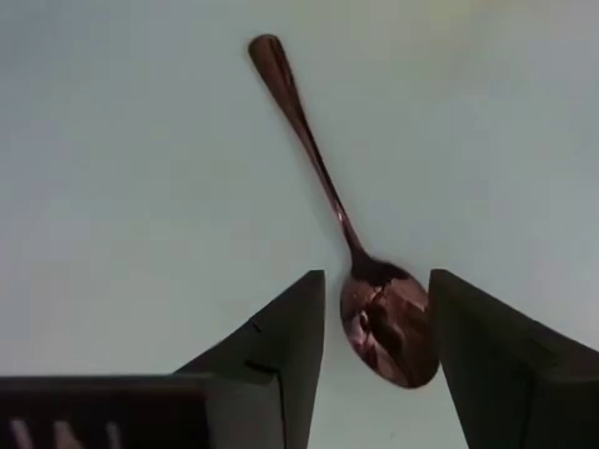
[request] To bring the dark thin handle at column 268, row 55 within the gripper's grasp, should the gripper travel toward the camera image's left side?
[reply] yes
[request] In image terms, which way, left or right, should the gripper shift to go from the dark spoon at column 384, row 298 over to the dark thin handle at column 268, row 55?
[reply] left
